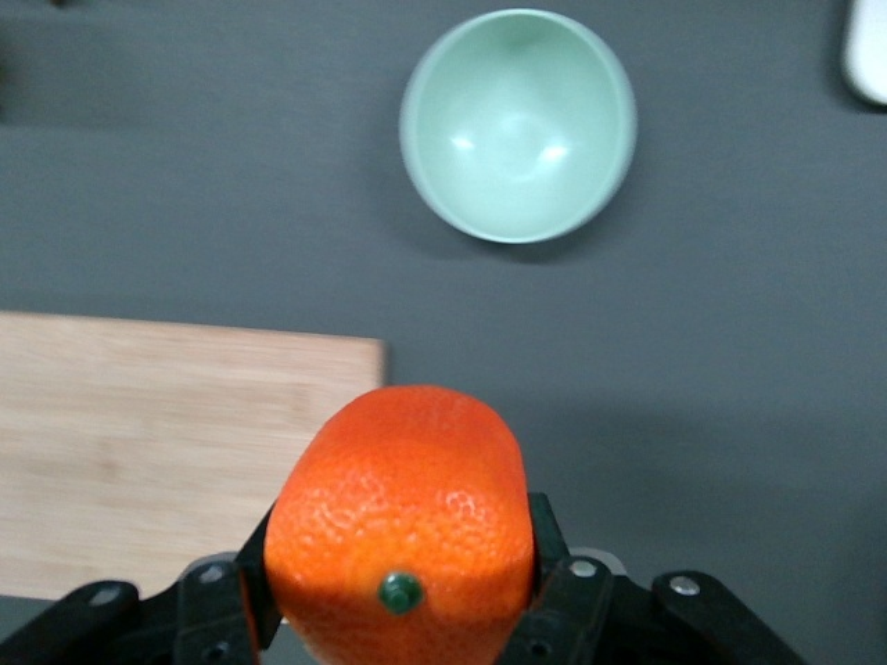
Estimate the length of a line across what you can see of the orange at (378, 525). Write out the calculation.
Actual span ≈ 5.7 cm
Edge pixels: (269, 525), (530, 525)
Span in pixels = 530 − 269 = 261 px
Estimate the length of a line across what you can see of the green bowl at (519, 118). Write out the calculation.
Actual span ≈ 14.1 cm
Edge pixels: (399, 126), (635, 126)
Span in pixels = 635 − 399 = 236 px
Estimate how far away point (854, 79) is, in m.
0.35
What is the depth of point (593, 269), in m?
0.39
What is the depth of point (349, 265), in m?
0.40
